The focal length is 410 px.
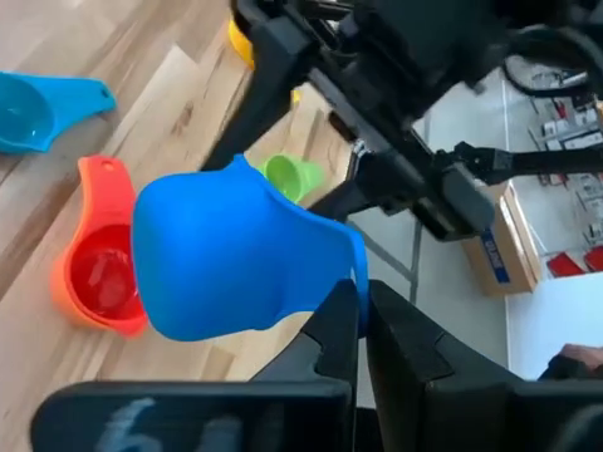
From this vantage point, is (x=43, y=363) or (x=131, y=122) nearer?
(x=43, y=363)

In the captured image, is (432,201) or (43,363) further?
(43,363)

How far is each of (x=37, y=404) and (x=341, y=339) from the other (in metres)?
0.335

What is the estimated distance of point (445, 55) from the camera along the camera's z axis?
161 millimetres

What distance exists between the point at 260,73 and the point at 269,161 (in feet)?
0.985

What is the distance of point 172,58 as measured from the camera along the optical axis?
1.565 feet

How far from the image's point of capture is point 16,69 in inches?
14.10

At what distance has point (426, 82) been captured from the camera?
18.3 cm

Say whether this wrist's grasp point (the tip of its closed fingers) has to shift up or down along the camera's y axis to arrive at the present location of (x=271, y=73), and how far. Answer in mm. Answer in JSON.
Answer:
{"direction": "up", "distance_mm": 95}

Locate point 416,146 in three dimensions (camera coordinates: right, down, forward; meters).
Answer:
(0.061, -0.042, 0.211)

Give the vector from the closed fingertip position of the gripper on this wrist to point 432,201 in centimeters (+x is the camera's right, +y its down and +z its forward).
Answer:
(5.1, -3.3, 9.9)

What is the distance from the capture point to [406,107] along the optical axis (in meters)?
0.202

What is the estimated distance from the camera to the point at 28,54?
368 millimetres

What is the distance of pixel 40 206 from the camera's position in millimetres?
346

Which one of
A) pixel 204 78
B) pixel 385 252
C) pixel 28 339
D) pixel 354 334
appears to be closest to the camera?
pixel 354 334

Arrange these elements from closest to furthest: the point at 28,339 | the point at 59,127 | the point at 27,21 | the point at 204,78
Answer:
the point at 28,339 → the point at 59,127 → the point at 27,21 → the point at 204,78

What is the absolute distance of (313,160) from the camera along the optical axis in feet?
2.017

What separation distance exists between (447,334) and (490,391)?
0.031 meters

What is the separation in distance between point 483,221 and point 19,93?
35.6 centimetres

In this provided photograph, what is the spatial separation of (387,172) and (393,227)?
7.161ft

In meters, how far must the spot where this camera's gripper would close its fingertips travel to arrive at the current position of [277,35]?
0.144

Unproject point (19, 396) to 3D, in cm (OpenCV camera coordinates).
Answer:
(-20.5, 12.4, 30.6)

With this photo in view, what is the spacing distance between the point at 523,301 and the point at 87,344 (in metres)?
3.502

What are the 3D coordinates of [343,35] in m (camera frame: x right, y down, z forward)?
(0.021, -0.093, 0.198)

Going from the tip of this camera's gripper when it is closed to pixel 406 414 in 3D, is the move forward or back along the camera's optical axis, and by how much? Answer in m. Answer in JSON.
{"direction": "back", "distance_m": 0.041}

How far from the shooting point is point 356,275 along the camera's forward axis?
10.3 centimetres

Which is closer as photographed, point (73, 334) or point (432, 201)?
point (432, 201)
